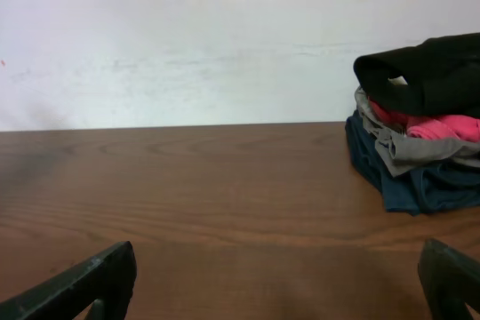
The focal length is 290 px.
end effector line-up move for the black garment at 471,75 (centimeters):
22.6 right and 2.2 up
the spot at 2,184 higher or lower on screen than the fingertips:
higher
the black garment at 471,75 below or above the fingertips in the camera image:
above
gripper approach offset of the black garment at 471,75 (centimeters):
27.2
